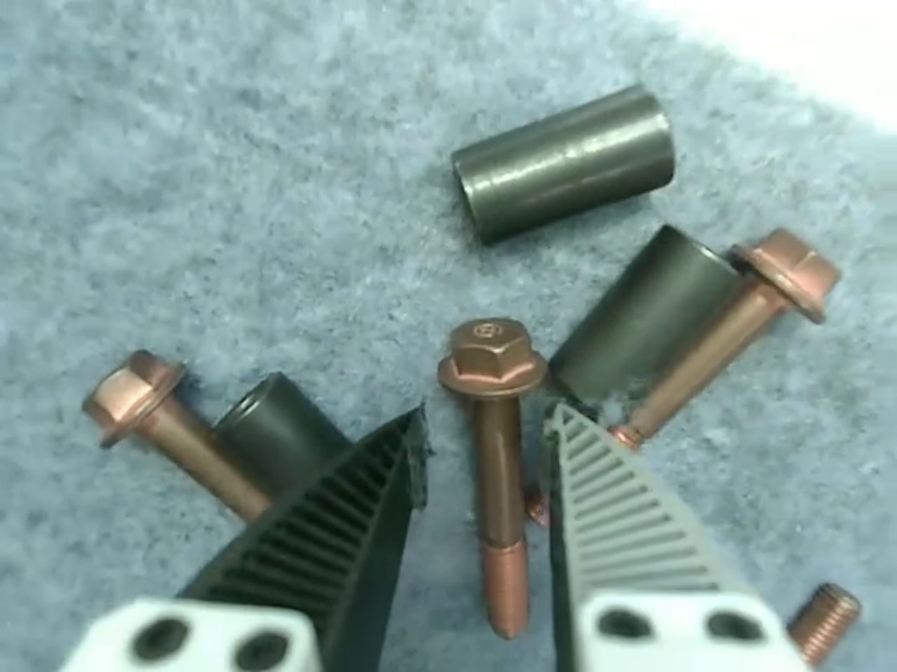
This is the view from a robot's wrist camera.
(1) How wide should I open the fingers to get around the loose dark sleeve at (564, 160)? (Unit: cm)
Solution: approx. 1.7 centimetres
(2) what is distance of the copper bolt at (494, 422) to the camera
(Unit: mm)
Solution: approx. 123 millimetres
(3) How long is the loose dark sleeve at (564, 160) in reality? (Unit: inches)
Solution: approx. 1.4 inches
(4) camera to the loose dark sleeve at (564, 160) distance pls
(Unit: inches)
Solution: approx. 4.2 inches
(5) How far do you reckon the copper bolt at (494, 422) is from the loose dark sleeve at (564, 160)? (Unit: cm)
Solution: approx. 5.1 centimetres
